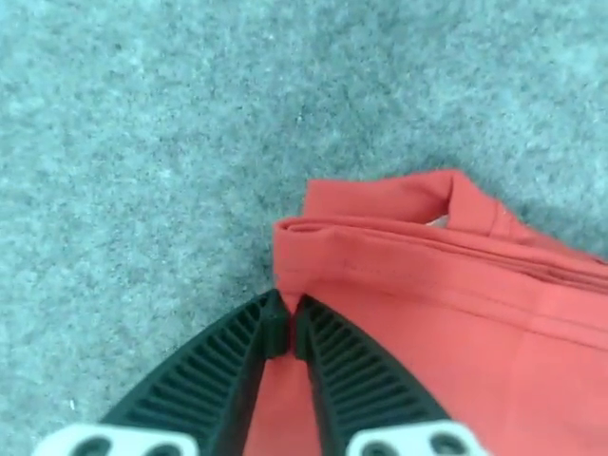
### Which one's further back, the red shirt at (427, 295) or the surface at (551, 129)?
The surface at (551, 129) sits farther back.

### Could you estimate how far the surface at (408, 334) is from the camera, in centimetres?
I'd say 13.7 cm.

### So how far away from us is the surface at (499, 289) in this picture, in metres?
The surface at (499, 289) sits about 0.134 m away.

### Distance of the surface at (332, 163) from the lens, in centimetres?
15.2 cm from the camera.

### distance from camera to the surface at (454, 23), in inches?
It's about 6.1 in away.

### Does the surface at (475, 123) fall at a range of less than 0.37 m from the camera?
Yes.

